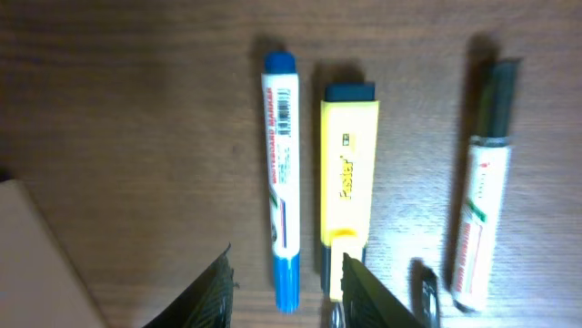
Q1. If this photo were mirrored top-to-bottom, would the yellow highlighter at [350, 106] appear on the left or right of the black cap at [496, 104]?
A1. left

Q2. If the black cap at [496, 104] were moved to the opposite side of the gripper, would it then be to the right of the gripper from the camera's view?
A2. no

